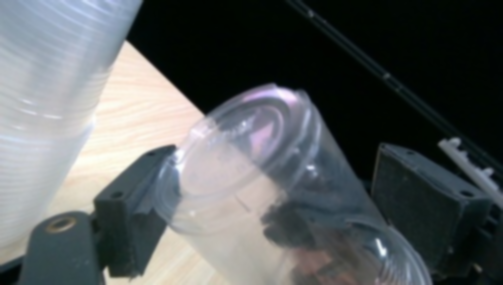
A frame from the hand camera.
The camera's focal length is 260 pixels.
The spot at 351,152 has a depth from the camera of 116.2 cm.
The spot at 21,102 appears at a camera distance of 11.9 cm.
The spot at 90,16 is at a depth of 11.6 cm.
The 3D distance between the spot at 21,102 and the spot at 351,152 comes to 118.4 cm.
